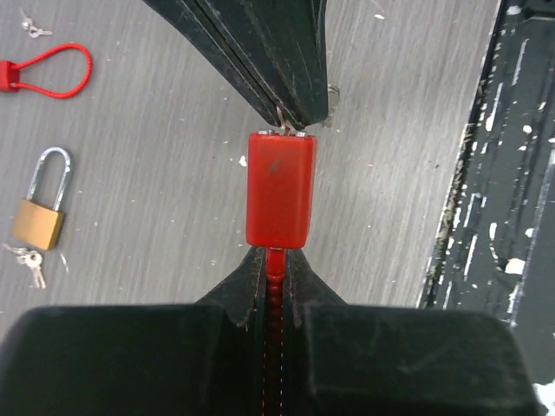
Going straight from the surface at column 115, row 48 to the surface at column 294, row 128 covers 15 inches.
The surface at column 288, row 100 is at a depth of 4 inches.
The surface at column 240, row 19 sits 3 inches from the camera.
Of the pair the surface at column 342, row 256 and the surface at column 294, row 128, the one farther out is the surface at column 342, row 256.
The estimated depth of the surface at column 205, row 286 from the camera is 14 inches.
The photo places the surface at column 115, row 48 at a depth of 15 inches.
